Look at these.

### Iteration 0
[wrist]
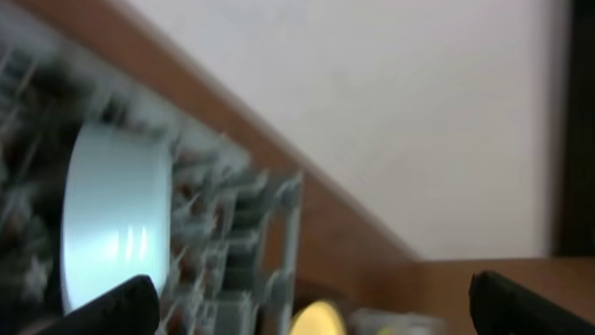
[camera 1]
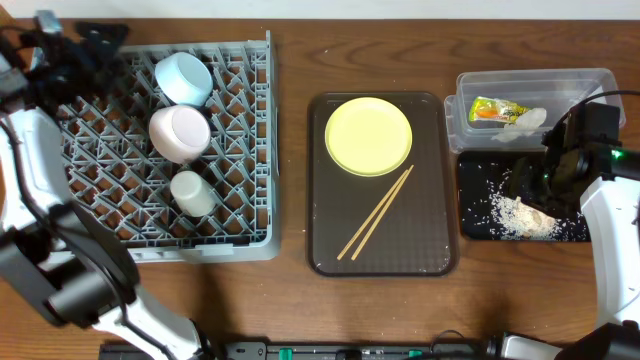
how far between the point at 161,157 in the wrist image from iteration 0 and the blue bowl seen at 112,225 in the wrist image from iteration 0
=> 2.1in

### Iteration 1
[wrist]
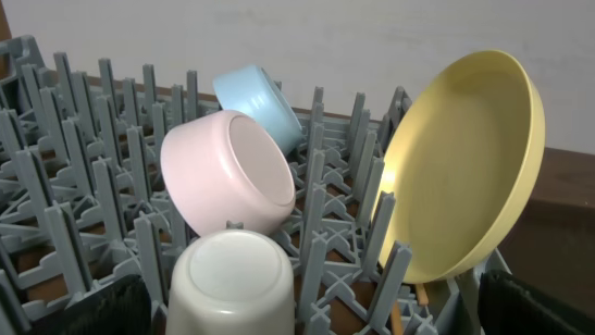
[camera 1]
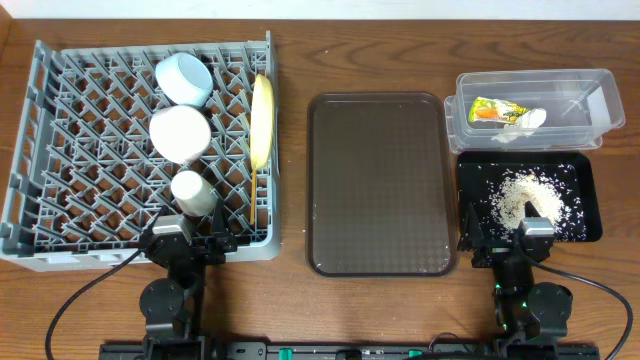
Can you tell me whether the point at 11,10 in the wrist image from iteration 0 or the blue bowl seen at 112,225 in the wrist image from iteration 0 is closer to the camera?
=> The blue bowl seen at 112,225 in the wrist image from iteration 0
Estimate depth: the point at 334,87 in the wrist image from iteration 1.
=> 23.4in
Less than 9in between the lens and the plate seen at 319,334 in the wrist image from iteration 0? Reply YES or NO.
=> NO
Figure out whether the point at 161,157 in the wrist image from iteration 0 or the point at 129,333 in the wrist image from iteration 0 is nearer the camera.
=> The point at 129,333 in the wrist image from iteration 0
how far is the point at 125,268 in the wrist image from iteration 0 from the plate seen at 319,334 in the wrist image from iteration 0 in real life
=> 16.9in
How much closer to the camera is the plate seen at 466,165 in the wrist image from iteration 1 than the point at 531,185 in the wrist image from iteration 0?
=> 14.3in
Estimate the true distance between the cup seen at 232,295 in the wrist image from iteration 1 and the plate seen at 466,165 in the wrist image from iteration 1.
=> 7.8in
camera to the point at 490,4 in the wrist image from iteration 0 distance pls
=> 12.3in
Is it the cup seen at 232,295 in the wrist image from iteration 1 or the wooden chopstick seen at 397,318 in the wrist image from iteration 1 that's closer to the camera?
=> The cup
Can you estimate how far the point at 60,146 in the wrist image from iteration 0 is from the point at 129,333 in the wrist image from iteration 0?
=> 9.0in
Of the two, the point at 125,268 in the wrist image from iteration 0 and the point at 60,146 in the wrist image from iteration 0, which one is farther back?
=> The point at 60,146 in the wrist image from iteration 0
